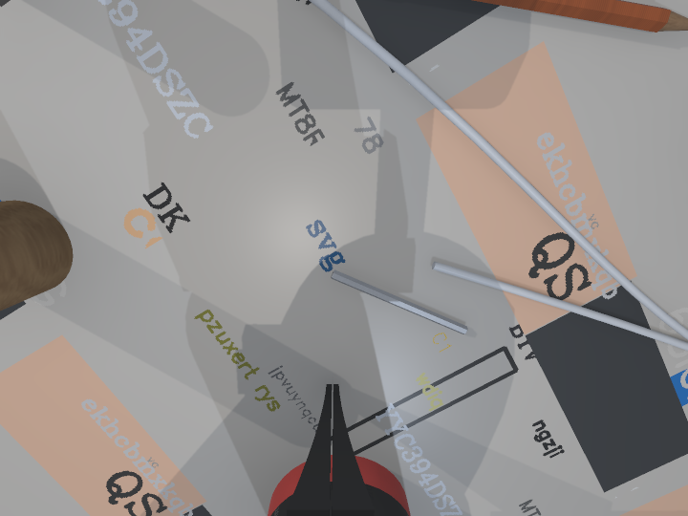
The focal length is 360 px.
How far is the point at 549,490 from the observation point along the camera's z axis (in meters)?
0.180

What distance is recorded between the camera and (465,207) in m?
0.144

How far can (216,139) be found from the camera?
5.33 inches

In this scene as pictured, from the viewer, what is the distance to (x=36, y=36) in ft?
0.412

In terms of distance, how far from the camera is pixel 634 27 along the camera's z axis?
0.126m

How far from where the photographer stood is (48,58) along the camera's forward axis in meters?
0.127

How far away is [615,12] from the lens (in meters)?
0.122

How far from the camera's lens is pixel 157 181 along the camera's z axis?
139mm

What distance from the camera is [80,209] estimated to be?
14.0 centimetres
